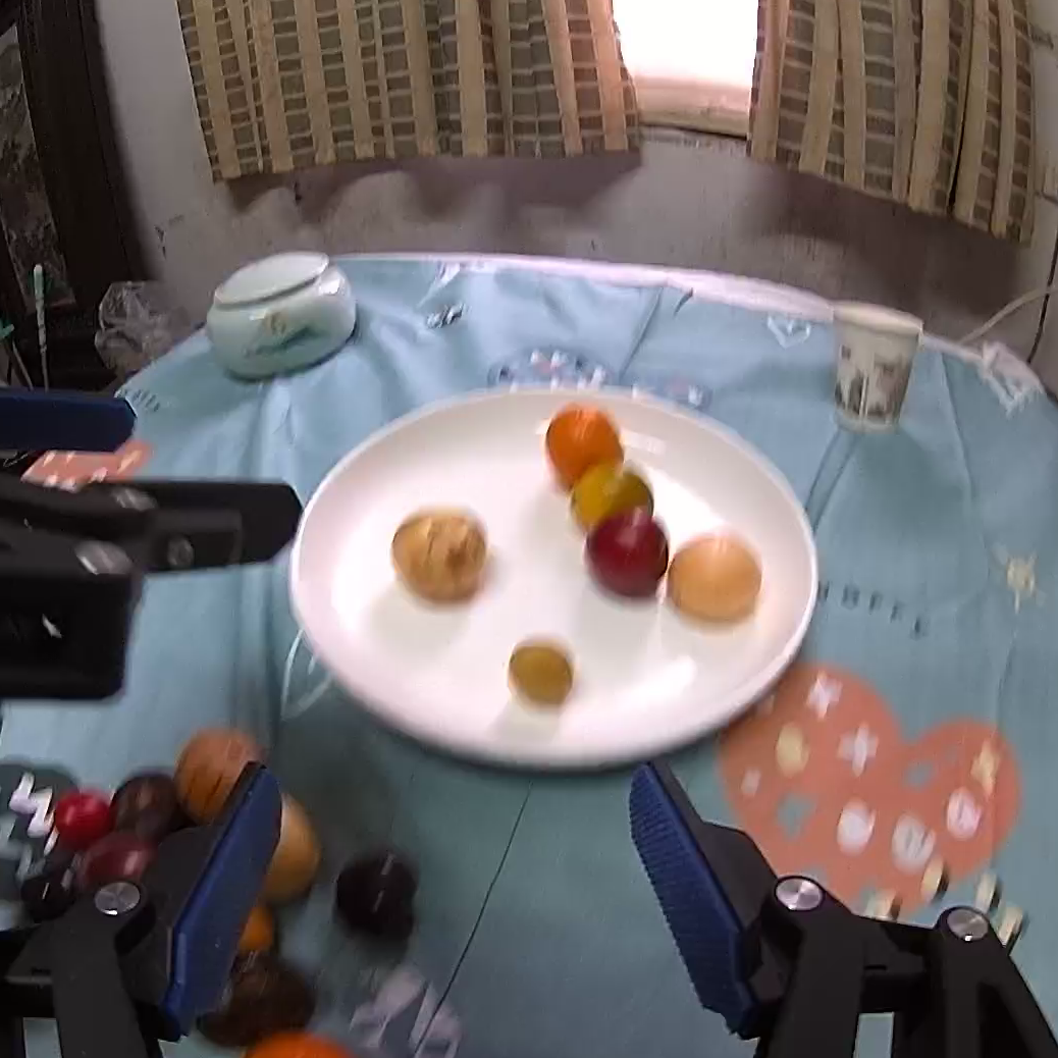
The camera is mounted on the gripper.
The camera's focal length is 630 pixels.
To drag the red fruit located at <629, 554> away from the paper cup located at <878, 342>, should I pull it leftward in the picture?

yes

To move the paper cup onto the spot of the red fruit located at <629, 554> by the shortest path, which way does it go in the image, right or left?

left

